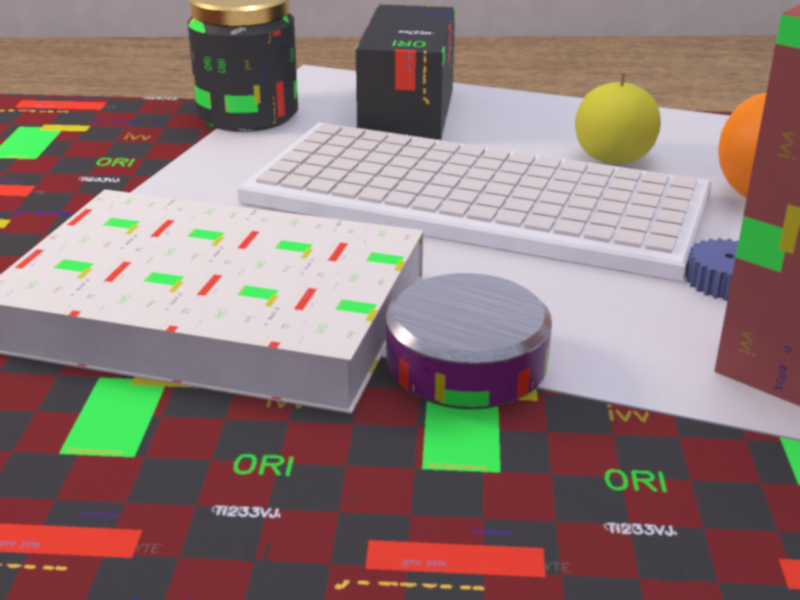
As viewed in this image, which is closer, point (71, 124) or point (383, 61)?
point (383, 61)

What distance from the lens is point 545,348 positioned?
0.531 metres

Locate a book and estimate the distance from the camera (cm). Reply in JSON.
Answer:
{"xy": [212, 297], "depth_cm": 55.8}

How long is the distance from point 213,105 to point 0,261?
0.238m

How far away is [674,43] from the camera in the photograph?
10.359 feet

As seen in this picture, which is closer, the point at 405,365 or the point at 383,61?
the point at 405,365

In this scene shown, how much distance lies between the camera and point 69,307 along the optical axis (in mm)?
549

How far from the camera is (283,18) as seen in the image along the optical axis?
0.821 metres

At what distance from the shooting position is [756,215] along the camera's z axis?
0.505 metres

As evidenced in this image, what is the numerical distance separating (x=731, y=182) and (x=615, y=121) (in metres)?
0.092

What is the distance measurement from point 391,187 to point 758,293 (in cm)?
27.5

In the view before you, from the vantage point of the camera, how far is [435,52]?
78.6cm

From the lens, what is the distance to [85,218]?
0.638 meters

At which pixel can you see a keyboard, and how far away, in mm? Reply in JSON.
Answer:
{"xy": [489, 198], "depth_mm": 699}

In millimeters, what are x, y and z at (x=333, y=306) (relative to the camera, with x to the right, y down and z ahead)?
(-35, 3, 550)

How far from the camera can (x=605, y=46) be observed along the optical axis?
10.268 feet

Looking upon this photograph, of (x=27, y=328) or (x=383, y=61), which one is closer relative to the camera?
(x=27, y=328)

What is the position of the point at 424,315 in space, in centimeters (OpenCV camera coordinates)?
(1.2, 0.8, 53.7)

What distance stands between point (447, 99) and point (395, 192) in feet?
0.621
